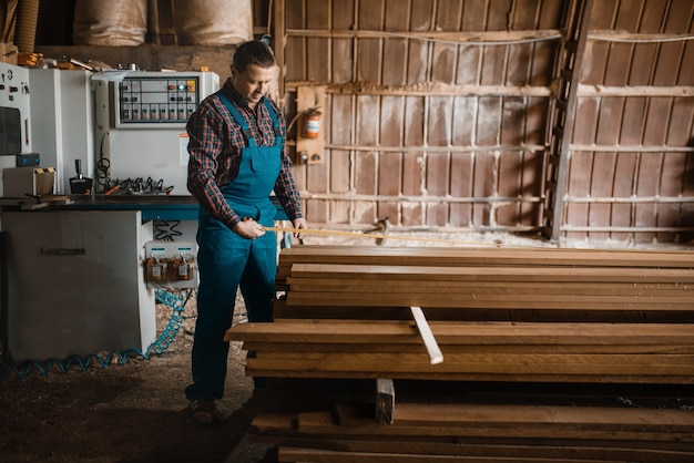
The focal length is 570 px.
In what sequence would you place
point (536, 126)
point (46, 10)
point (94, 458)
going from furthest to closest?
point (536, 126)
point (46, 10)
point (94, 458)

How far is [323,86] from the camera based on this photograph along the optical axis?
621 cm

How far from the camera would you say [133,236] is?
10.6ft

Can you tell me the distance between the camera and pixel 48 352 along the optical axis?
10.9ft

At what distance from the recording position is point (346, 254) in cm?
228

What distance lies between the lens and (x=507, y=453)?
176 cm

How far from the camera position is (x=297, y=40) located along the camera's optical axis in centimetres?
611

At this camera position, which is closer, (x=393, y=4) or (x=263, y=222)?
(x=263, y=222)

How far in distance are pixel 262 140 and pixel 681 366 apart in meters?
1.85

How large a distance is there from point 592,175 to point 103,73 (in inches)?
206

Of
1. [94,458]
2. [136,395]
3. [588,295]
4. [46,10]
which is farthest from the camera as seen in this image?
[46,10]

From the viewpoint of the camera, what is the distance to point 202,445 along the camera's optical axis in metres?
2.52

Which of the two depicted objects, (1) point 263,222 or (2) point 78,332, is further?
(2) point 78,332

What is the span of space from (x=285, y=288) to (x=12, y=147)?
7.79 feet

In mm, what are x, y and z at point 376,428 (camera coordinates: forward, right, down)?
(1726, 89, 597)

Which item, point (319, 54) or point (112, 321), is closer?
point (112, 321)

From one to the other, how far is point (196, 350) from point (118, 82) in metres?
2.33

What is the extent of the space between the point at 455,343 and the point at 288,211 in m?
1.40

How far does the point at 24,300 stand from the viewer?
10.7 ft

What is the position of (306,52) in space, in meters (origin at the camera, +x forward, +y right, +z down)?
(6.17, -0.44, -1.94)

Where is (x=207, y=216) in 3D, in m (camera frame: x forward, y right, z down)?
(2.54, -0.62, -0.07)

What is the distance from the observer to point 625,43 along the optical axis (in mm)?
6141

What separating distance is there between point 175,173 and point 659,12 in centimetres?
525
